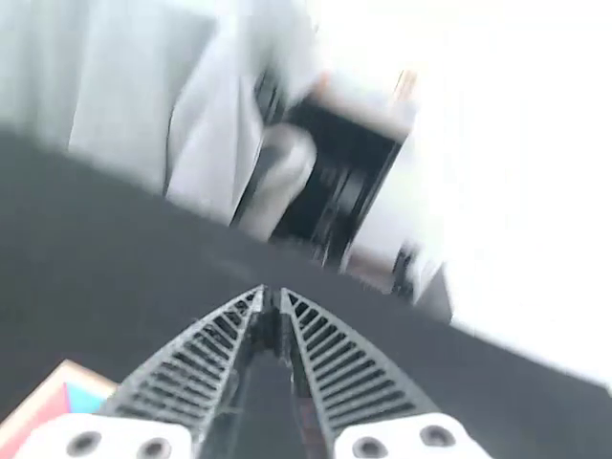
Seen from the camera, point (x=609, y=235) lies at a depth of 115.2 cm.
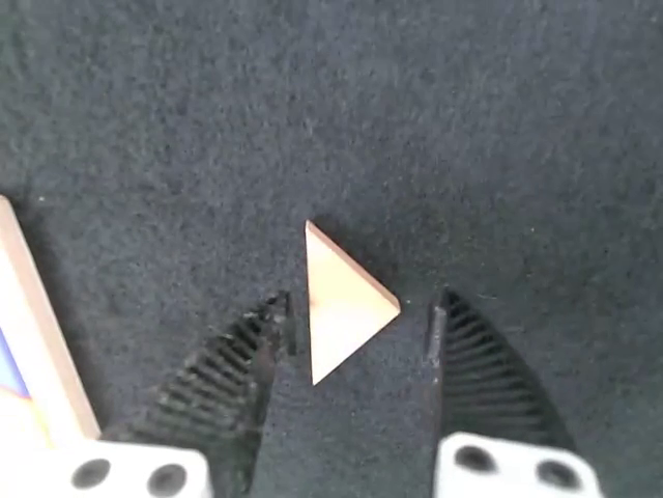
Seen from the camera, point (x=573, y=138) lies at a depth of 11.9 cm.
